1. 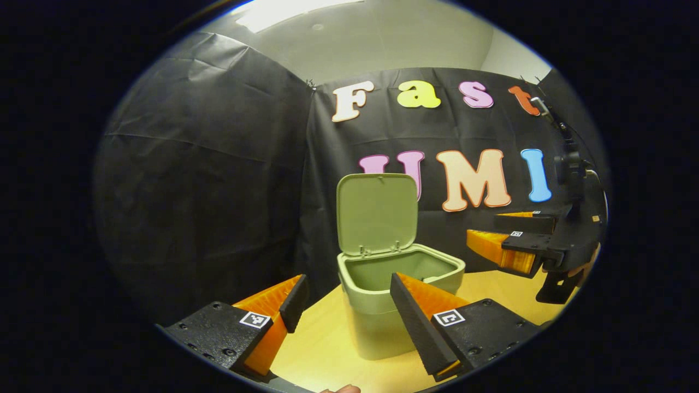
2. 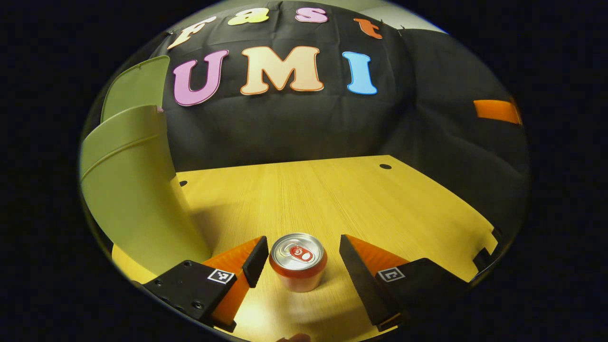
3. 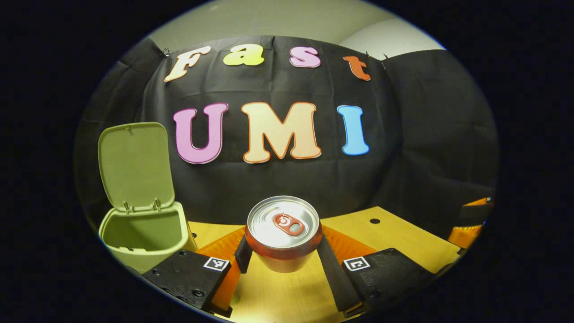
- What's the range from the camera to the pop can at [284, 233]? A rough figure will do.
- 0.10 metres
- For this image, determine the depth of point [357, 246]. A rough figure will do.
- 0.09 metres
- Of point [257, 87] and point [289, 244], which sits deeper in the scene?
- point [257, 87]
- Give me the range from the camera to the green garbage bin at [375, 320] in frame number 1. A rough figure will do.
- 0.21 metres
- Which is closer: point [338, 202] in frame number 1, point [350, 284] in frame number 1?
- point [350, 284] in frame number 1
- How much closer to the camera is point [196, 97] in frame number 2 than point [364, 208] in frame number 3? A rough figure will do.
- 0.21 metres
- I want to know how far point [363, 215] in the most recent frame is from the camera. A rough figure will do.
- 0.61 metres
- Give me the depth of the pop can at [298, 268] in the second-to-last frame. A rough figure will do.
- 0.11 metres
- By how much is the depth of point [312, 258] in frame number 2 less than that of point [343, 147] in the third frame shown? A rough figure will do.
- 0.50 metres
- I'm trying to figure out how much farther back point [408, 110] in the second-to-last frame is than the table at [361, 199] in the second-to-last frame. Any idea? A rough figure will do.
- 0.16 metres
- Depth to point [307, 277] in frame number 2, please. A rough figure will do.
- 0.11 metres
